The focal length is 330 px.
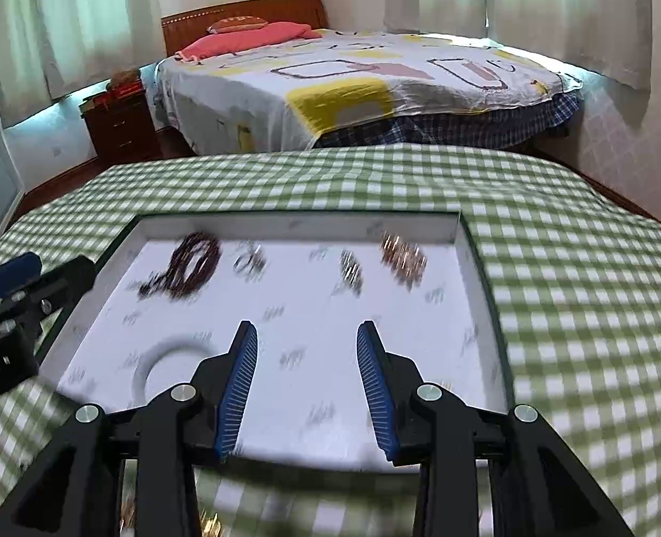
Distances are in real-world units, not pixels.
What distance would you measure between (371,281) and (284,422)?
0.130 meters

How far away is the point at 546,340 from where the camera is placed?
207 millimetres

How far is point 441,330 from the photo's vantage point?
224 mm

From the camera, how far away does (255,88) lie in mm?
575

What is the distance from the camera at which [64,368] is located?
199 millimetres

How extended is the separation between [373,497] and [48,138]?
106.30 inches

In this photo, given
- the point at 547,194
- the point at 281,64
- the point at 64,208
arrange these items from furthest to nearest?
the point at 281,64
the point at 64,208
the point at 547,194

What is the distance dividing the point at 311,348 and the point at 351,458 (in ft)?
0.270

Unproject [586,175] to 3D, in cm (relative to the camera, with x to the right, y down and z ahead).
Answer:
(127.5, -43.0, 120.8)

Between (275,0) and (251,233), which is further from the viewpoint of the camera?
(275,0)

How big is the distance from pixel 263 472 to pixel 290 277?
0.518ft

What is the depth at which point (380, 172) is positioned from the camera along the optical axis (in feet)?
1.403

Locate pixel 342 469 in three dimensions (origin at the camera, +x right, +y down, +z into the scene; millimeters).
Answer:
(8, 113, 160)

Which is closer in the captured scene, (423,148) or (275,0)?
(423,148)

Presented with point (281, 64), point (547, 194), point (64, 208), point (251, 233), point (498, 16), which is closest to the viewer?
point (251, 233)

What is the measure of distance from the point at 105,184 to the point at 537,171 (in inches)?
30.34

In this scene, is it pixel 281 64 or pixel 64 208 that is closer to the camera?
pixel 64 208

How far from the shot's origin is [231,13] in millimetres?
1821

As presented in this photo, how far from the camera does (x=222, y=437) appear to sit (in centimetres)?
6.8

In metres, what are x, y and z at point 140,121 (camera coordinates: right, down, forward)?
(-1.206, -0.931, 1.688)

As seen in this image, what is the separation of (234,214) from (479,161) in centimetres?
36.3

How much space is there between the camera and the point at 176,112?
4.617 ft

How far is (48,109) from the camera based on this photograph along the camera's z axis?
57.14 inches
